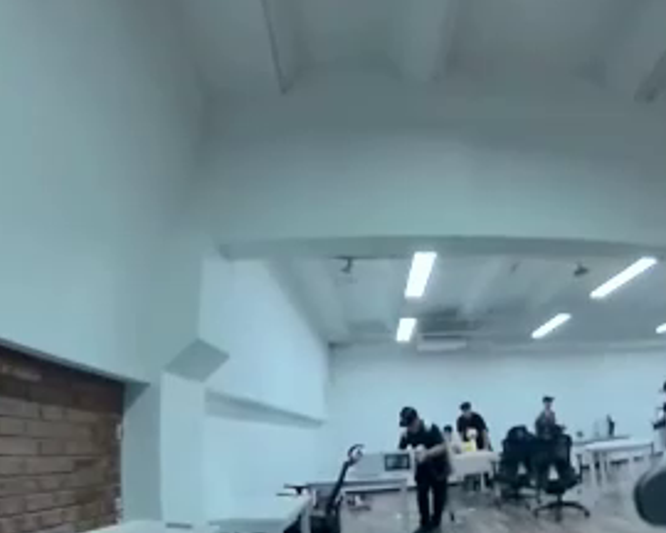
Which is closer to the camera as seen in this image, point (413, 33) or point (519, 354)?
point (413, 33)

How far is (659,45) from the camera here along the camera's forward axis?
69.99 inches

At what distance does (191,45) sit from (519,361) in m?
5.157

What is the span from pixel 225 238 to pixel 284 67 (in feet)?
3.551

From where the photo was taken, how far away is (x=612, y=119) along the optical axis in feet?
6.935

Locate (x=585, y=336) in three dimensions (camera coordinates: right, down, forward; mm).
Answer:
(3685, 906, 4554)

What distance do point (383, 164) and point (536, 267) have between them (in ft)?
9.624

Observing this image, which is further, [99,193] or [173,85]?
[173,85]

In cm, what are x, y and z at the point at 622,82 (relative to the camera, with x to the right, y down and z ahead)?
(196.6, -148.0, 214.8)

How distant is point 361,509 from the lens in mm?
4509

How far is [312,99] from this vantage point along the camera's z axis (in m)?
2.352

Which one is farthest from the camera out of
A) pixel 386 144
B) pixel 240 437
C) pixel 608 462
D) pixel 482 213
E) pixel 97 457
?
pixel 608 462

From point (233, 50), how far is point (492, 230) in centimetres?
175.0

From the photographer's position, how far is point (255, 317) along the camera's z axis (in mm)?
3178

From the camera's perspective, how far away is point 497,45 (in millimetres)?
2159

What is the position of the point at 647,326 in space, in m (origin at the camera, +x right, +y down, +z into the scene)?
(4.432, 0.660, 4.038)

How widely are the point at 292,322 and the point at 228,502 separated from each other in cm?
247.9

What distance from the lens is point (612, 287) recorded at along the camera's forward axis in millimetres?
3760

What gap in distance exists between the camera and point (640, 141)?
202.3 cm

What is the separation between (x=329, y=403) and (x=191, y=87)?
434.4 centimetres

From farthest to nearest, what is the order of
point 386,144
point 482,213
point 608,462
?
point 608,462 > point 386,144 > point 482,213

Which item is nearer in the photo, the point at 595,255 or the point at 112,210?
the point at 112,210

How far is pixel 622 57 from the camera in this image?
6.482ft
